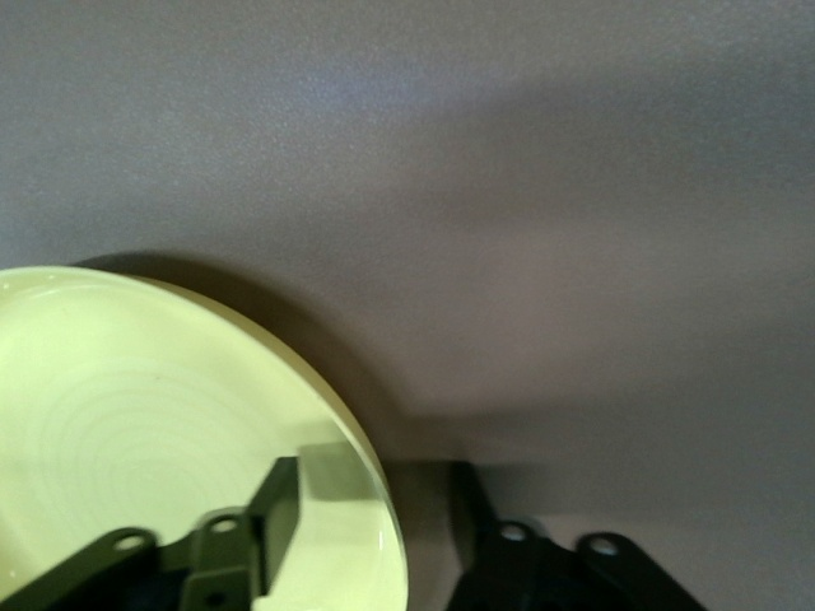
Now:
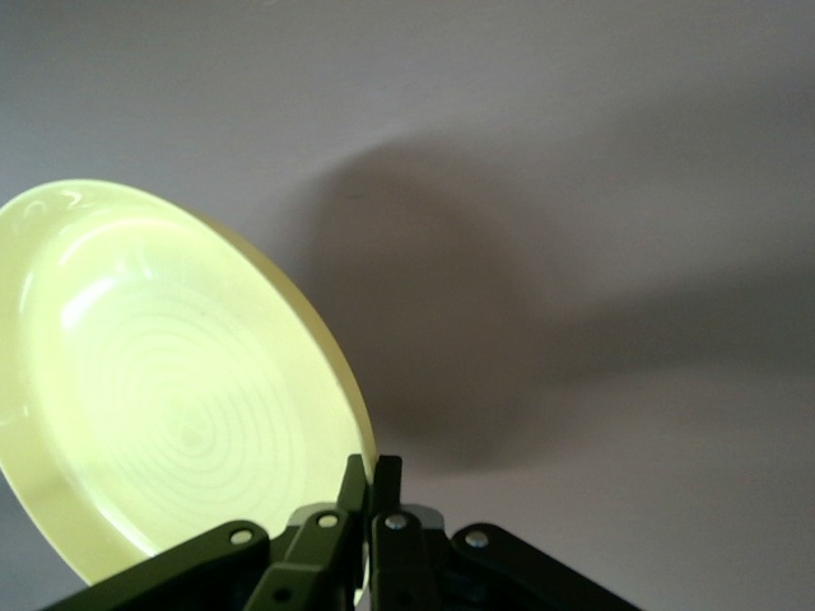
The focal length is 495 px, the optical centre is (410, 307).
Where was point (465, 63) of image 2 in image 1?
out of view
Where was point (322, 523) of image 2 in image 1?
on the gripper
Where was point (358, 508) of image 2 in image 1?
on the gripper
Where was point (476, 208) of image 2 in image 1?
out of view
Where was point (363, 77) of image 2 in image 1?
out of view
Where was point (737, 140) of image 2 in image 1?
out of view
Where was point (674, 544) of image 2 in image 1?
out of view
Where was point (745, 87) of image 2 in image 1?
out of view
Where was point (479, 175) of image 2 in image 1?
out of view
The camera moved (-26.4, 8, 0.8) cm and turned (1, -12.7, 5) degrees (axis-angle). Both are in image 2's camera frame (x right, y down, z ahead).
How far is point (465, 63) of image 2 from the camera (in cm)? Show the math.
Match in image 1: out of view, so can't triangulate
Depth by eye ≈ 21.7 cm
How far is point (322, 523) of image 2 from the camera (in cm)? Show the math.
Match in image 1: it moves with the camera, so can't triangulate
Depth by eye ≈ 11.6 cm
